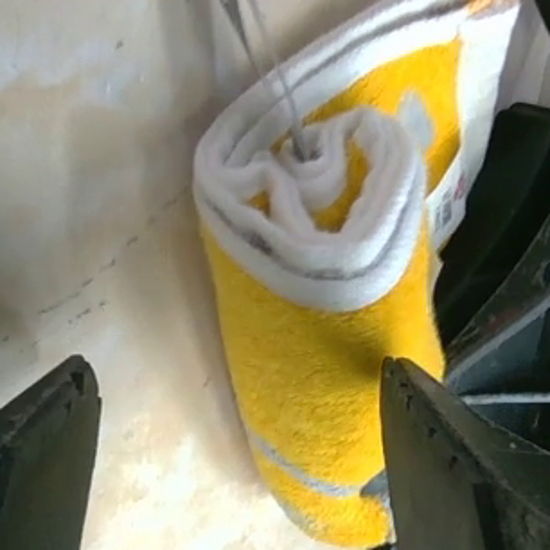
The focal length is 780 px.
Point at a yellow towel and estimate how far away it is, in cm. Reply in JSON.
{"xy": [322, 227], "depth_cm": 15.9}
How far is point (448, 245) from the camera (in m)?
0.24
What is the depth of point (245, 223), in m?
0.15
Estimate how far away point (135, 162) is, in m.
0.16
